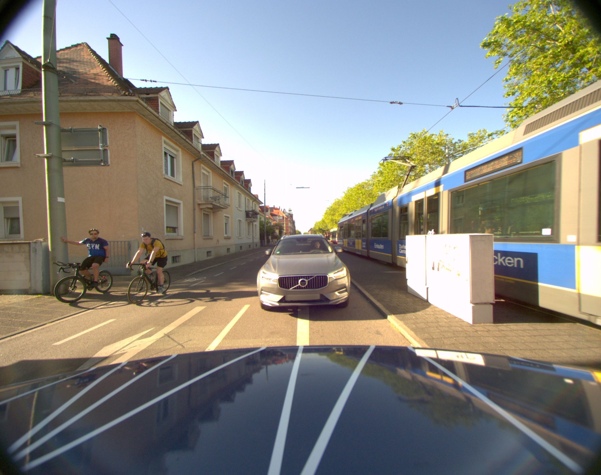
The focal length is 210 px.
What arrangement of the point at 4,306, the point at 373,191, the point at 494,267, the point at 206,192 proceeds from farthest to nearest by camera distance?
the point at 373,191, the point at 206,192, the point at 4,306, the point at 494,267

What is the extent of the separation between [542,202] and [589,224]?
56cm

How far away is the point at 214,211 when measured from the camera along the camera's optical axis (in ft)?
55.3

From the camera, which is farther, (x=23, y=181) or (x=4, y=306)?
(x=23, y=181)

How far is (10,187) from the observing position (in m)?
9.20

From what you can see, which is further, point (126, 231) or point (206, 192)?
point (206, 192)

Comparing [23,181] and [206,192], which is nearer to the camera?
[23,181]

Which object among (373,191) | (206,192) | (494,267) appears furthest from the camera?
(373,191)

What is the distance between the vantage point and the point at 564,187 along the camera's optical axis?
117 inches

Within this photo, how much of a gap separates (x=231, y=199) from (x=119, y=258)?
13376 mm

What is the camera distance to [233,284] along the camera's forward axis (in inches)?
317

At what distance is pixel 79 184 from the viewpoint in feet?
30.1

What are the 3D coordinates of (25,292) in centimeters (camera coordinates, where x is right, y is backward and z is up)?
(-760, -580, -144)

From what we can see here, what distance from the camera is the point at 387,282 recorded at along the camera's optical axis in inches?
274

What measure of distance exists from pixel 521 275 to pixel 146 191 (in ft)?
42.4

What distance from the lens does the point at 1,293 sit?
229 inches

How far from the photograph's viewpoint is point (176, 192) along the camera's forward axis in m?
12.2

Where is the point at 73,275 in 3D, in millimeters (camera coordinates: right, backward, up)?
(-5877, -5437, -926)

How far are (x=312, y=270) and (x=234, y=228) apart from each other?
64.3 ft

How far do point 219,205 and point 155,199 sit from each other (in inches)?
212

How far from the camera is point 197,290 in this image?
729 cm

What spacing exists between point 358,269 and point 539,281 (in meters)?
6.91

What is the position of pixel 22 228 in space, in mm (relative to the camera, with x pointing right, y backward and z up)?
(-12194, -9221, 505)
